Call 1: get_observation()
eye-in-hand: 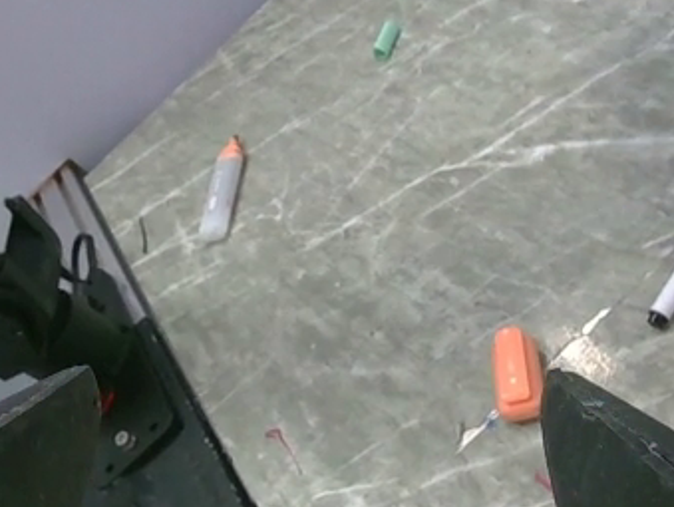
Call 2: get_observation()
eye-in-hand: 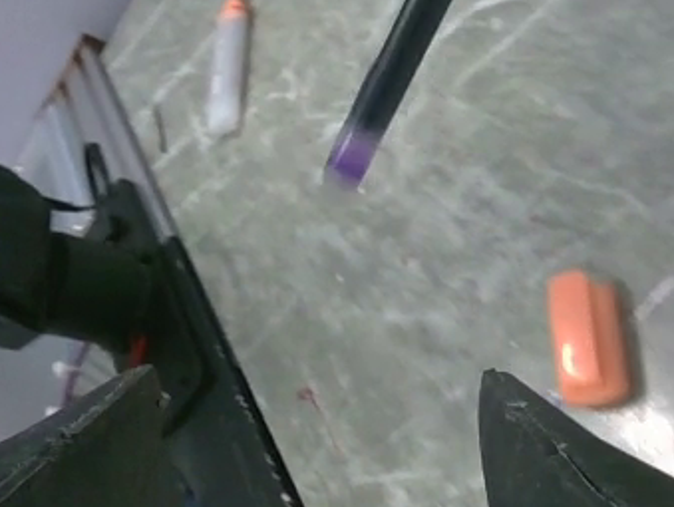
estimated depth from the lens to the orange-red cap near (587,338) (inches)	10.3
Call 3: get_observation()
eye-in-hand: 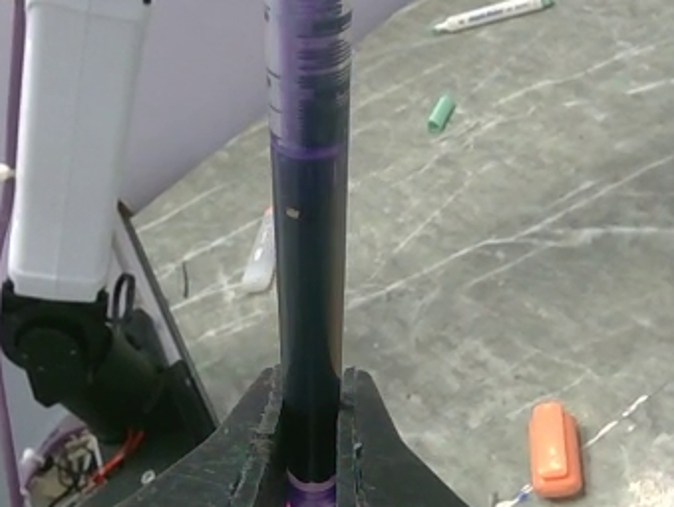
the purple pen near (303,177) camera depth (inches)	3.8
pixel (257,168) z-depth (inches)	28.6
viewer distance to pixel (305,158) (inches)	3.8
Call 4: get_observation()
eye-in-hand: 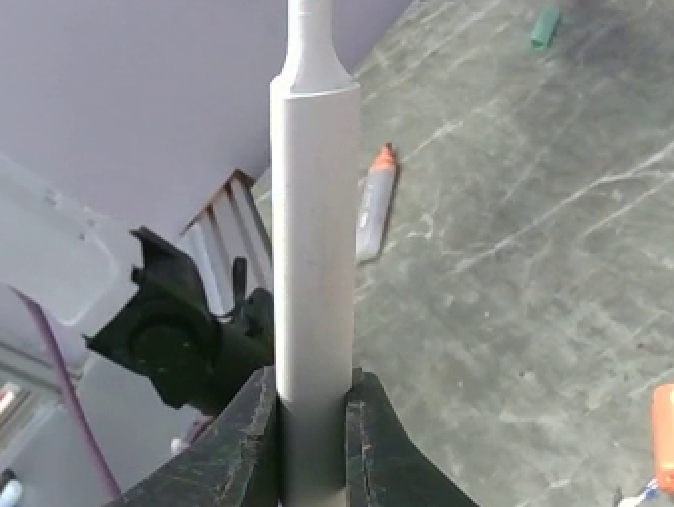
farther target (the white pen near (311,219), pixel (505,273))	pixel (505,273)
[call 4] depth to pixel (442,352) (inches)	18.5
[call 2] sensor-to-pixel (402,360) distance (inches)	13.4
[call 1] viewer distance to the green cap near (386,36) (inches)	24.2
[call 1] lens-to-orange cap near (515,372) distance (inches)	14.9
